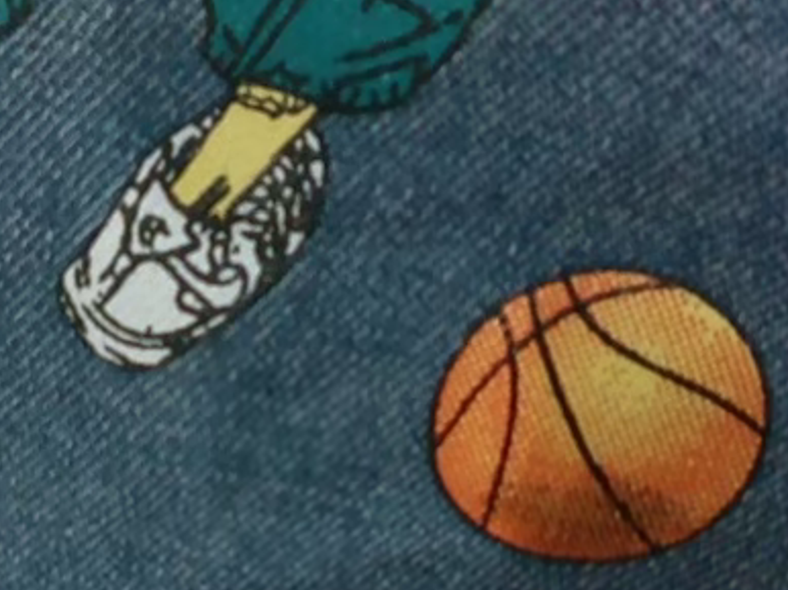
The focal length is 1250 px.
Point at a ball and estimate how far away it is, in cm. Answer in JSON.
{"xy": [605, 409], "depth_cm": 11.1}
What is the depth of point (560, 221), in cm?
10.7
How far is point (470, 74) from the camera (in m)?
0.105
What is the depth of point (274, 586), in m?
0.119
